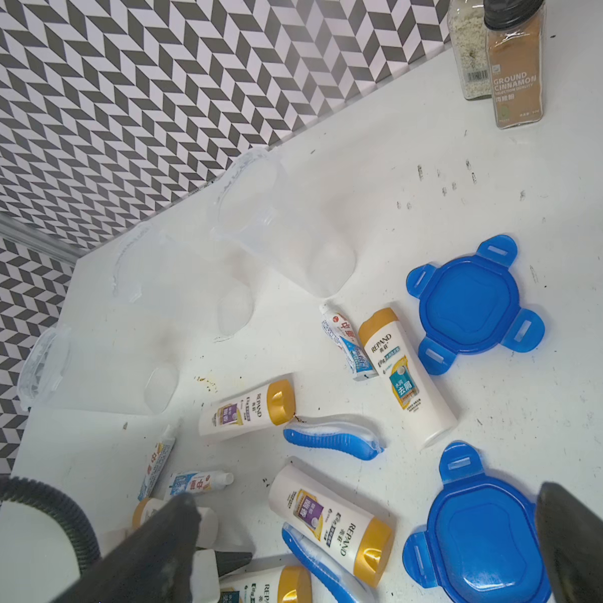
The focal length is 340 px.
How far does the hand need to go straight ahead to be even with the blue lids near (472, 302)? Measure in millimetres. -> 206 millimetres
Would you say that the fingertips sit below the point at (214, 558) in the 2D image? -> no
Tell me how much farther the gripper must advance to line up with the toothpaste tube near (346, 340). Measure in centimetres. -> 22.2 centimetres
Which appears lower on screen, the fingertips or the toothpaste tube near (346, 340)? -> the fingertips
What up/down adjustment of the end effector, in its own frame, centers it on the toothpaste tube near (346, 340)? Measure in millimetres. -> 81 millimetres down
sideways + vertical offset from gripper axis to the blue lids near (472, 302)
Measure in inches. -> 4.3 inches to the right, 1.4 inches down
